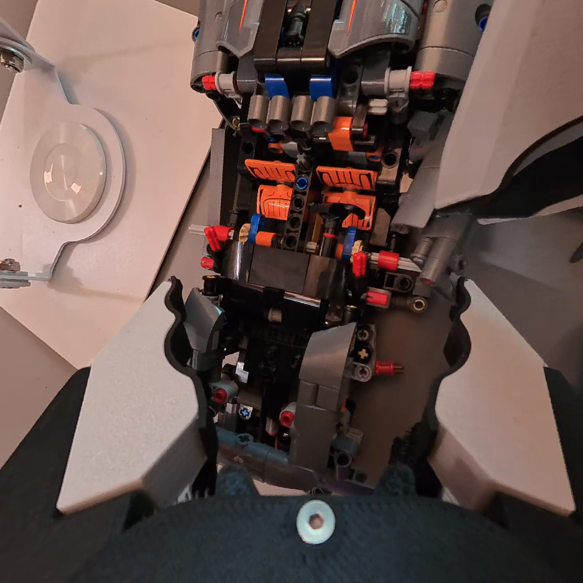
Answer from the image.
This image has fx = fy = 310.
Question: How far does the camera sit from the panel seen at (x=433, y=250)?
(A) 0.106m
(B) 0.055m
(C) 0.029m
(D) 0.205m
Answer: (A) 0.106m

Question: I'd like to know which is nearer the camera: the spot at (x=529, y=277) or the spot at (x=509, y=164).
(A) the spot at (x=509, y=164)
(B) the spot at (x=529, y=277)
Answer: (A) the spot at (x=509, y=164)

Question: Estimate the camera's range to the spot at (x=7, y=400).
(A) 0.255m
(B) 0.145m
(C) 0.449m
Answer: (A) 0.255m

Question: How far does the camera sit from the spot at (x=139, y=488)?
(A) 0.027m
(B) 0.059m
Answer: (B) 0.059m

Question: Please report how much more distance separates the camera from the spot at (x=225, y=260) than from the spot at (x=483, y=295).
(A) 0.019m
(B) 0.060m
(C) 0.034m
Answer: (C) 0.034m

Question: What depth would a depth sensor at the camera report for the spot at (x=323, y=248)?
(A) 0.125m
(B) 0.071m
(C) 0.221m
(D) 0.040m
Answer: (A) 0.125m

